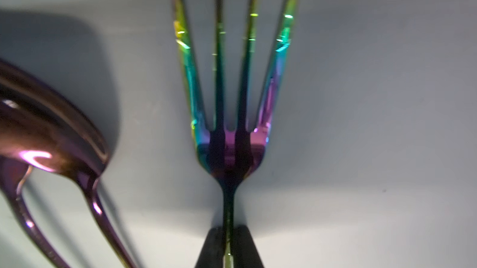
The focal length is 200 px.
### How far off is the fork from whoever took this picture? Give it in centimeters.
6.7

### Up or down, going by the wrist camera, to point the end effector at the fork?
up

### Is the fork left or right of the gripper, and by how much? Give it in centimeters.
left 0.2

